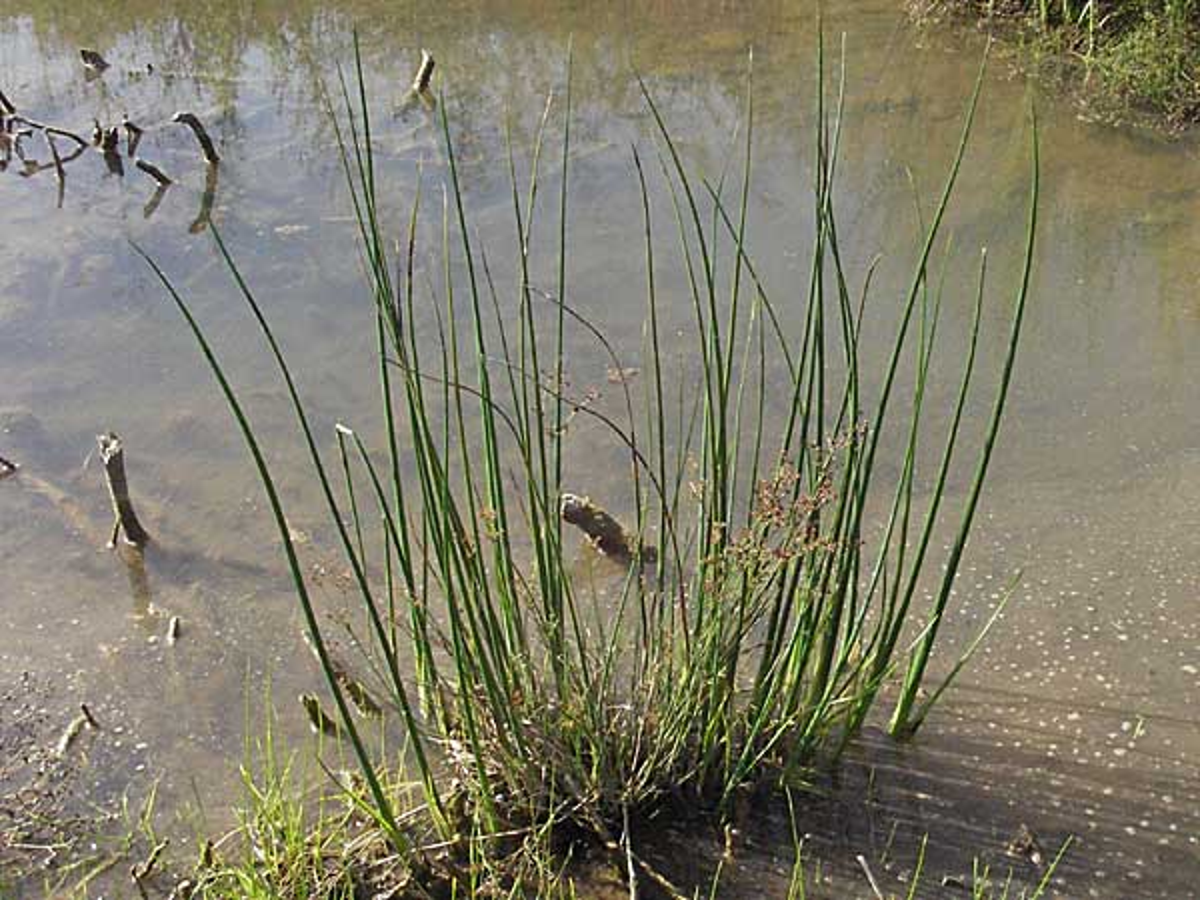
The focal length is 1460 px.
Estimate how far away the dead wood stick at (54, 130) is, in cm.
489.5
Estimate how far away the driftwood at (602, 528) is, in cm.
290.2
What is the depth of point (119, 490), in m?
2.977
